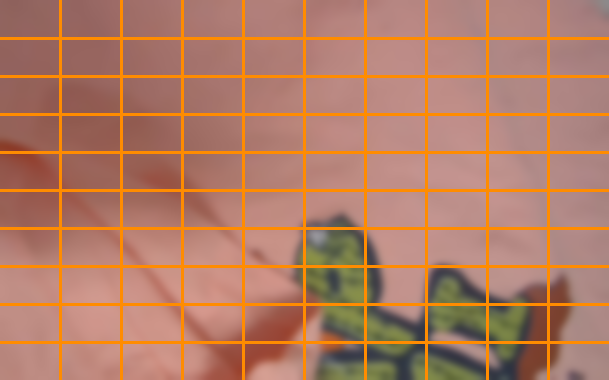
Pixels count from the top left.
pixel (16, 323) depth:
14 cm
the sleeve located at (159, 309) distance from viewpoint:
16 cm
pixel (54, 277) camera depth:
14 cm
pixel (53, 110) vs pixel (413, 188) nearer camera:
pixel (53, 110)
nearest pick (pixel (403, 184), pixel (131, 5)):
pixel (131, 5)
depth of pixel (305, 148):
20 cm
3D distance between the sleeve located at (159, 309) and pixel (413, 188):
15 cm
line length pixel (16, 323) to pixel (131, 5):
14 cm
